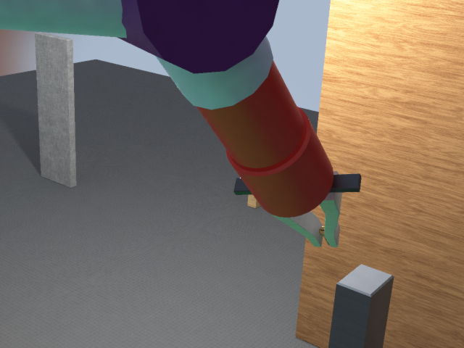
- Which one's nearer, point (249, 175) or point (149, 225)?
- Point (249, 175).
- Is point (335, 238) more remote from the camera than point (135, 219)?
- No.
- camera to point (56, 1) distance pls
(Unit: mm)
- 314 millimetres.
